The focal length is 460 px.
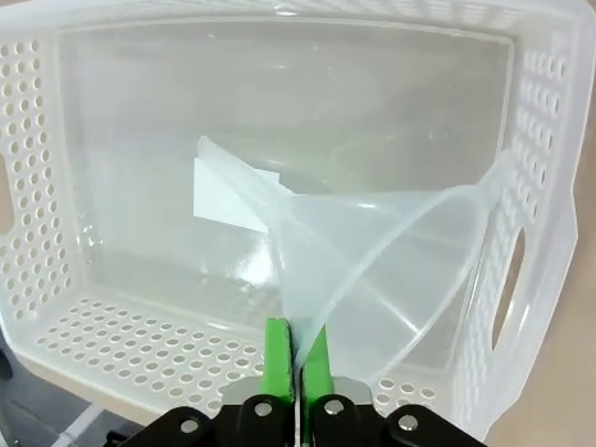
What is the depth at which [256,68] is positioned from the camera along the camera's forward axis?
8.66 inches

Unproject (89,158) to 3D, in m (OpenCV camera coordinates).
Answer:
(-0.135, -0.043, 0.277)

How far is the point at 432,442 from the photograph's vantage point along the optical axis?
0.09 meters

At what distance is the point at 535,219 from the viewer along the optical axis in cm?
14.5

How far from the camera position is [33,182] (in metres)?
0.25

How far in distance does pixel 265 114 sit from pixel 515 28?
4.96 inches

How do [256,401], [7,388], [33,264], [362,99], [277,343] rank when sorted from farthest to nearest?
1. [7,388]
2. [33,264]
3. [362,99]
4. [277,343]
5. [256,401]

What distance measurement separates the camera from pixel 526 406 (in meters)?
0.24

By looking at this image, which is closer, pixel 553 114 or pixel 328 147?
pixel 553 114

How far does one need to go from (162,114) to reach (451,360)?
215 millimetres

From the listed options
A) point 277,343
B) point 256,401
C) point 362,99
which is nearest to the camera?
point 256,401

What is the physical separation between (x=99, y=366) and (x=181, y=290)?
0.07m

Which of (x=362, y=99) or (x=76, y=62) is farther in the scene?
(x=76, y=62)

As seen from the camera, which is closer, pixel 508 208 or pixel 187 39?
pixel 508 208

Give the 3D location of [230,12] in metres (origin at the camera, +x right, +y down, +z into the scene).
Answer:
(-0.032, -0.104, 0.209)

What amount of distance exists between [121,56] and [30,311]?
167 millimetres

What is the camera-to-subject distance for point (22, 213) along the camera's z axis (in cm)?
24.3

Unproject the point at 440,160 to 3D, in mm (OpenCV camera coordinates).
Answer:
(67, -29, 208)

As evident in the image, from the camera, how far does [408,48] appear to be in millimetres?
193

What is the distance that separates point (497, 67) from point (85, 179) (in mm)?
254

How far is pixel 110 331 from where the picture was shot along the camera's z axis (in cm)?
27.3

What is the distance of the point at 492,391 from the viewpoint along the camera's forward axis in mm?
174
